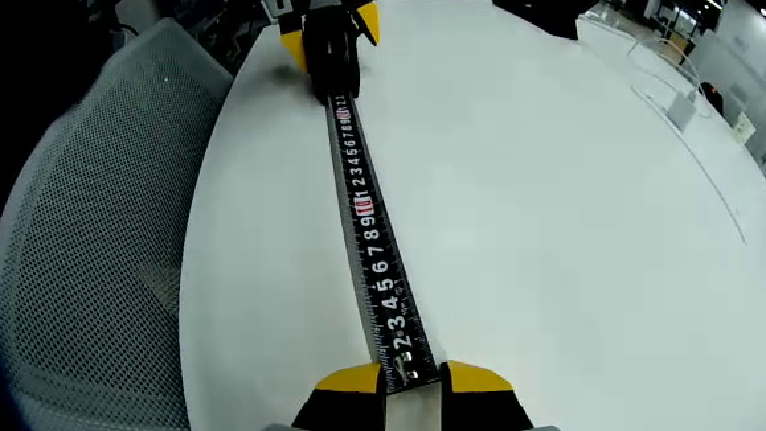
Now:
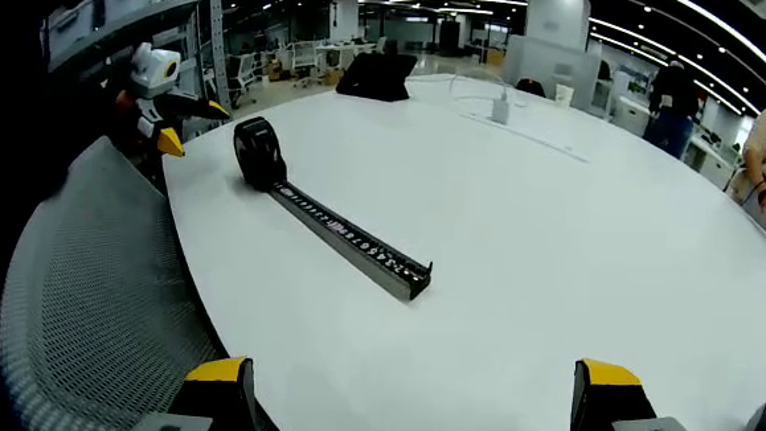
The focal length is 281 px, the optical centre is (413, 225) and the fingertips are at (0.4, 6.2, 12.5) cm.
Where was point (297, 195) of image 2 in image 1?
[352, 122]
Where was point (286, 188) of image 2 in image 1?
[346, 108]
